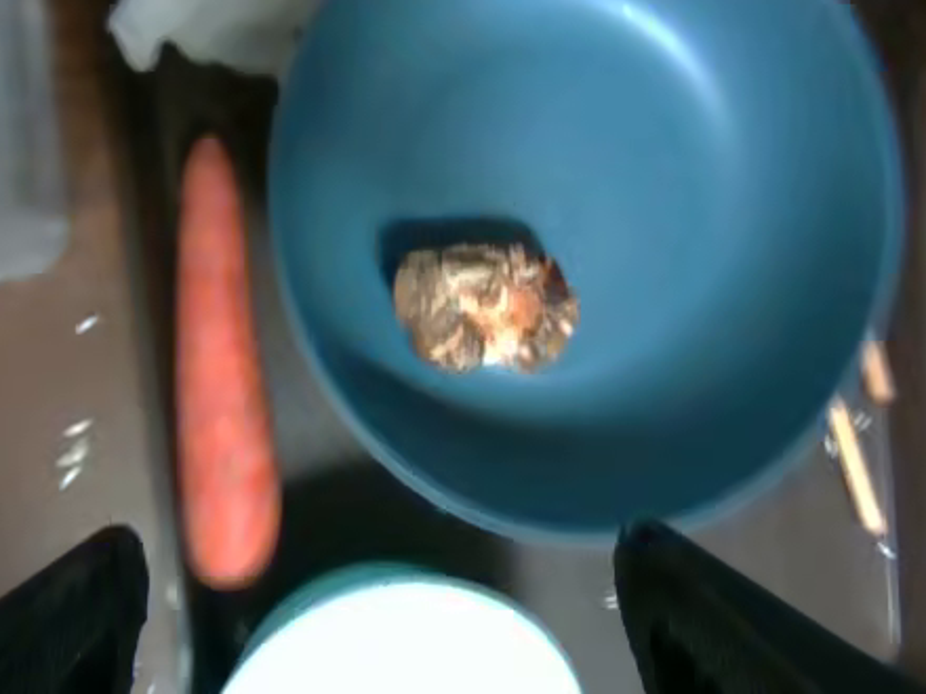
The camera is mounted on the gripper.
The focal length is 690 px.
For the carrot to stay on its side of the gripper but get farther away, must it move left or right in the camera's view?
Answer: left
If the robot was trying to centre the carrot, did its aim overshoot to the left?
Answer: no
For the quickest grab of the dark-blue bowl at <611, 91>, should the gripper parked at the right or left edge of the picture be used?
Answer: right
